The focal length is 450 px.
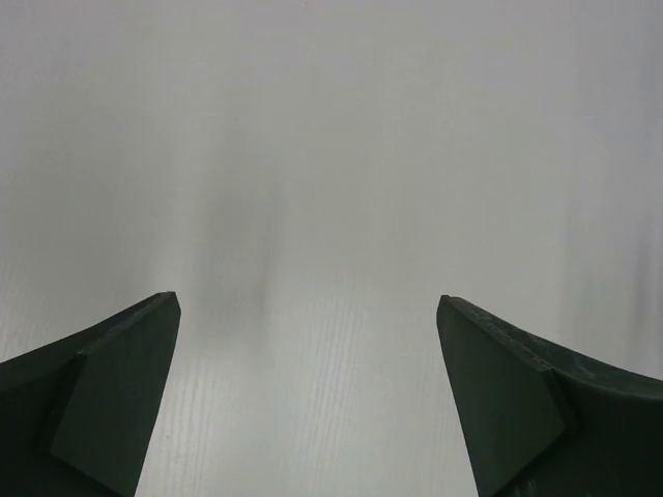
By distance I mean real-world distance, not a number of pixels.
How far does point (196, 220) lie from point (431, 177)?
0.621 ft

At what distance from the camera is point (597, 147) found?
1.464 feet

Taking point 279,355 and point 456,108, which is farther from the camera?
point 456,108

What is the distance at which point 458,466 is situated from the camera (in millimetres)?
357

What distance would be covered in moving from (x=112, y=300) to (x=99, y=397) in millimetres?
193

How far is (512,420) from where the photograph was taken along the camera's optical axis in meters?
0.098

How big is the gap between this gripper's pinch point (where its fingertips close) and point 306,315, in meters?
0.169

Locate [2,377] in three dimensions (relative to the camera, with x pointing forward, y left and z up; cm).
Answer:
(7.7, 5.9, -2.3)

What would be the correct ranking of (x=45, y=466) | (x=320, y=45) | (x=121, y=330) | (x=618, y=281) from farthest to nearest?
(x=618, y=281) > (x=320, y=45) > (x=121, y=330) > (x=45, y=466)

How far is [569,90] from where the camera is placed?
0.437 meters

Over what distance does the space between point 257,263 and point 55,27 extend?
193mm

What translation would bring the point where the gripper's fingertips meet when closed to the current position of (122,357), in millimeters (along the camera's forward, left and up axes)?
(-43, 42, -8)

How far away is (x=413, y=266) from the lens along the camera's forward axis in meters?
0.353

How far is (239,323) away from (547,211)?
294 mm

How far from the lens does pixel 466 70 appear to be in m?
0.389

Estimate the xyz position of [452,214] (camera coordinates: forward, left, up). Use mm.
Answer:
(370, -98, 28)

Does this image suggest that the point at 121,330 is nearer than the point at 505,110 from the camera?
Yes

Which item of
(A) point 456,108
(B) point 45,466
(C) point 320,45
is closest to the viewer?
(B) point 45,466

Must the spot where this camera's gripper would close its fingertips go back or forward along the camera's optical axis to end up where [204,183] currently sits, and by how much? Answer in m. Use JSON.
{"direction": "forward", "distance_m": 0.146}

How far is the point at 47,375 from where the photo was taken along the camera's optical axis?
0.079 m

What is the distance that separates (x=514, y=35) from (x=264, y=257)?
313mm

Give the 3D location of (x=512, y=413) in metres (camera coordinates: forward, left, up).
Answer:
(0.098, -0.039, -0.036)

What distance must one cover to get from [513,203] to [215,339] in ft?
0.907

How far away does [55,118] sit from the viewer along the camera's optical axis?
0.263 metres

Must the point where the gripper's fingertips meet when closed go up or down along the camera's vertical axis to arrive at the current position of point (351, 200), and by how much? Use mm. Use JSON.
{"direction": "up", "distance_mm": 55}

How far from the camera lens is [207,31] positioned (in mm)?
303
